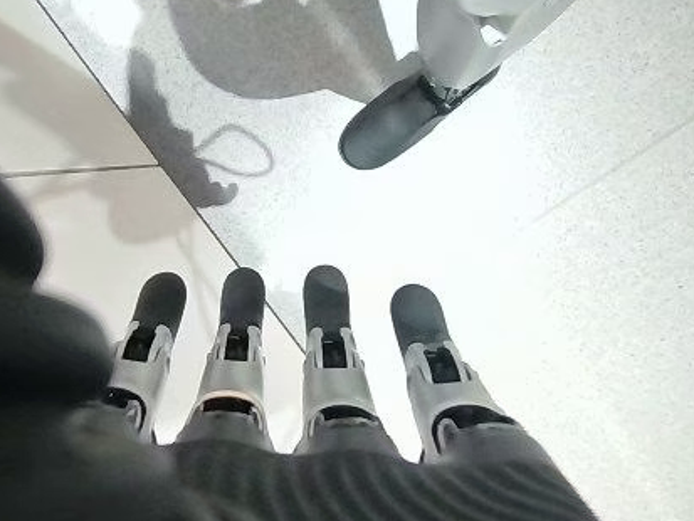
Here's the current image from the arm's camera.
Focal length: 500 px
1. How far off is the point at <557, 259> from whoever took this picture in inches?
Approx. 24 inches.
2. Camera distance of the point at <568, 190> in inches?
Approx. 23 inches.
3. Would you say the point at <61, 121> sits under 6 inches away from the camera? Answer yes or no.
No.
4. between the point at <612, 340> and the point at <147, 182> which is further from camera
The point at <612, 340>.
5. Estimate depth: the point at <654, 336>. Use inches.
Approx. 25 inches.
